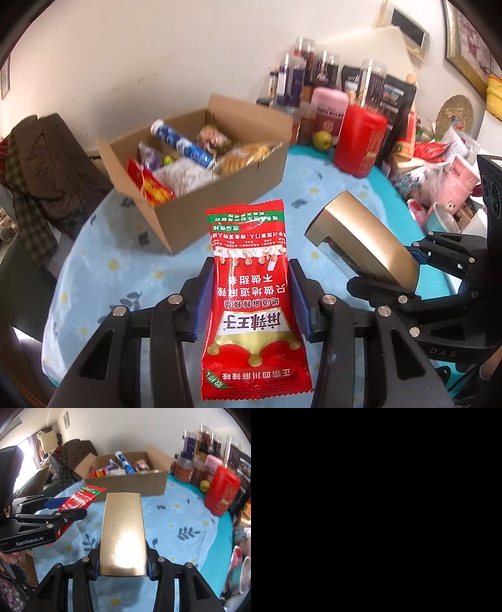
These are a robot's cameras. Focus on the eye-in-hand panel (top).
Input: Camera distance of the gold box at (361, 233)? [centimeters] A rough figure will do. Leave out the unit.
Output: 12
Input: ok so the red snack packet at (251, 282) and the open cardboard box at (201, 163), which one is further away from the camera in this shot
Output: open cardboard box
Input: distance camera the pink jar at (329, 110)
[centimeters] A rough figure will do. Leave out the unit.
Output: 42
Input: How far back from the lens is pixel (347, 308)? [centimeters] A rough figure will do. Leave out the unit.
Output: 7
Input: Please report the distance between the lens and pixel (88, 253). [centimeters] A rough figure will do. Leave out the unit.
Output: 19
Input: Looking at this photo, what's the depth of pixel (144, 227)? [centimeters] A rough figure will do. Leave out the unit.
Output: 25
